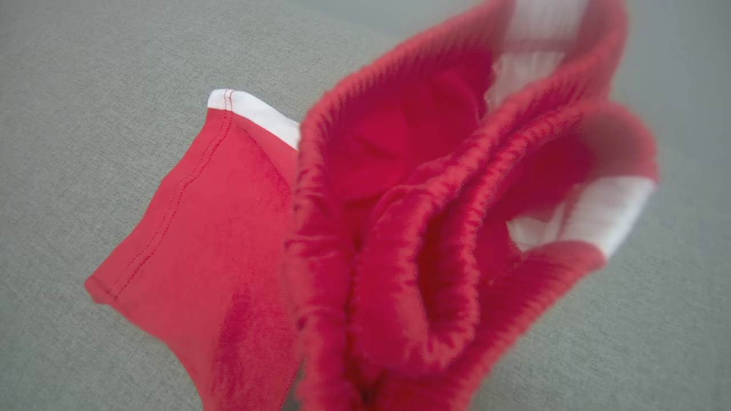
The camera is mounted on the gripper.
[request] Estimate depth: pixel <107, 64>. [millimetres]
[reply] Pixel <107, 64> has a depth from the camera of 231 mm.
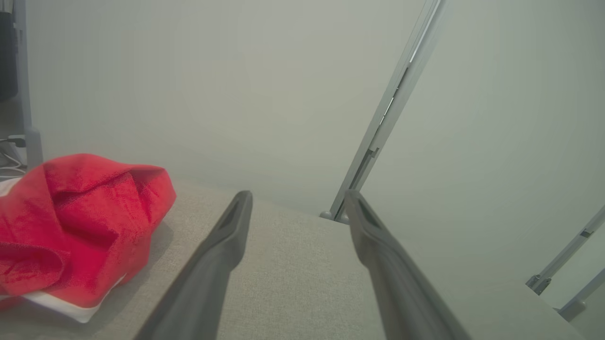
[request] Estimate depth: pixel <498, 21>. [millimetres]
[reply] Pixel <498, 21> has a depth from the camera of 606 mm.
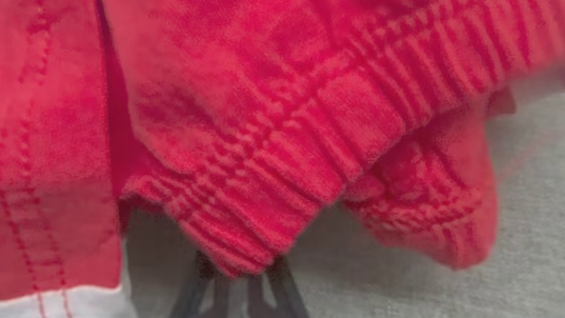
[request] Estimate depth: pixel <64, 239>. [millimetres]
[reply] Pixel <64, 239> has a depth from the camera of 78 mm.
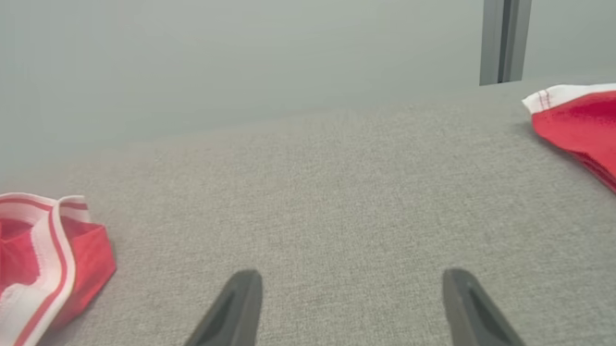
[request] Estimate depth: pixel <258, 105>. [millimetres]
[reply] Pixel <258, 105> has a depth from the camera of 699 mm.
